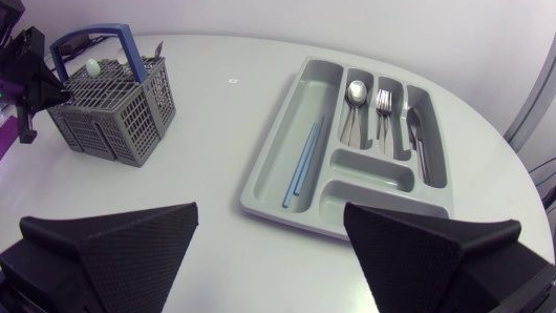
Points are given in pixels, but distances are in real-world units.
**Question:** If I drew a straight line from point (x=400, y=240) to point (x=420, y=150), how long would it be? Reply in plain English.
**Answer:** Somewhere around 38.8cm.

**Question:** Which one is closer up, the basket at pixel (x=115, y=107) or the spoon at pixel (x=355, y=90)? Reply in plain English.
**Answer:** That would be the basket.

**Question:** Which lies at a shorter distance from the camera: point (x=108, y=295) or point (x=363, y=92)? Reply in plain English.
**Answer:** Point (x=108, y=295), it seems.

